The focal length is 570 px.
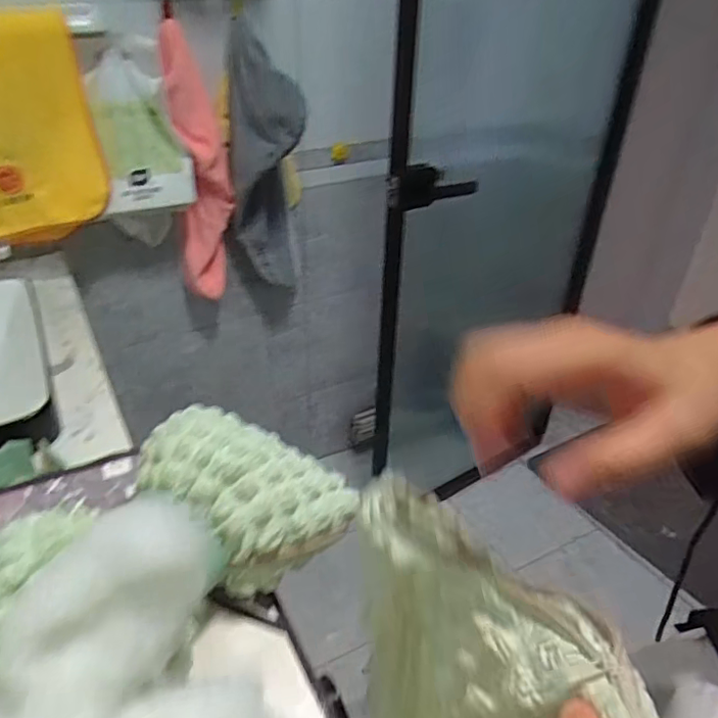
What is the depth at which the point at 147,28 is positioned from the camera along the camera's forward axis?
0.986m

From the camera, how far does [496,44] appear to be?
1231 millimetres

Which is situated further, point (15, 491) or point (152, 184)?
point (152, 184)

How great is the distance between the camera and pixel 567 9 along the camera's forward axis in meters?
1.334

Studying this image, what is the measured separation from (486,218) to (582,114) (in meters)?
0.344

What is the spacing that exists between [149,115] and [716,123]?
5.440ft

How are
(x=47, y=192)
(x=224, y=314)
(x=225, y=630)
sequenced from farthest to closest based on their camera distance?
(x=224, y=314)
(x=47, y=192)
(x=225, y=630)

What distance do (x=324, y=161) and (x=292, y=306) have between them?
14.03 inches

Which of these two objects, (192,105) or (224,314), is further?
(224,314)

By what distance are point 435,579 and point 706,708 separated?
0.214 m

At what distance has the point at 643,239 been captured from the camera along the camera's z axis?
1.964 metres

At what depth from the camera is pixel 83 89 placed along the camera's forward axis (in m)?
0.913

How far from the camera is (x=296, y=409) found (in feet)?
5.502

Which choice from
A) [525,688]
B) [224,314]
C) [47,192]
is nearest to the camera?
[525,688]

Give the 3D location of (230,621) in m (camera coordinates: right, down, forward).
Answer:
(-0.103, 0.207, 0.439)

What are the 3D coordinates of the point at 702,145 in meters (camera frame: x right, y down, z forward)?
(1.012, -0.636, 1.821)

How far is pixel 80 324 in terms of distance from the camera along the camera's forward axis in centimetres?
94.8

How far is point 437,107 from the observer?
120.7 centimetres

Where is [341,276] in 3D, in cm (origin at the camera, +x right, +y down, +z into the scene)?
(-5.2, -21.6, 149.7)

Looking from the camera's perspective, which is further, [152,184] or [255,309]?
[255,309]

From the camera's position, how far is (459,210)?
1.560 meters

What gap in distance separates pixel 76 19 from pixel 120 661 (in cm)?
99.3

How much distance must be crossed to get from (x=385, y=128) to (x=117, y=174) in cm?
106.5
